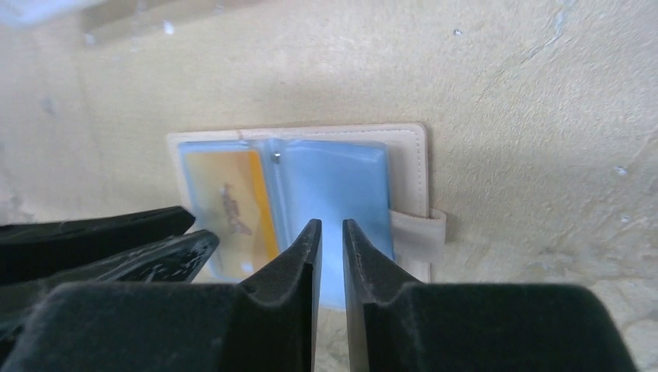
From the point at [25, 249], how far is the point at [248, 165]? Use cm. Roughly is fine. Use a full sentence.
A string stretched from the point at [25, 249] to the point at [248, 165] would measure 10 cm.
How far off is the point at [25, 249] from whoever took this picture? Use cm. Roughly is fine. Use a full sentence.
Relative to the camera, the point at [25, 249] sits at a depth of 14 cm.
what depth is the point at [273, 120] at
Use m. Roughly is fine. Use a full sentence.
The point at [273, 120] is at a depth of 0.18 m.
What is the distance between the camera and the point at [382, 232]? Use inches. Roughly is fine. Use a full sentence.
The point at [382, 232] sits 6 in from the camera.
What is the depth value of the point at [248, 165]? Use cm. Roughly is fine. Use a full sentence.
The point at [248, 165] has a depth from the camera of 19 cm.
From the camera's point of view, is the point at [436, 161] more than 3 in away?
Yes.
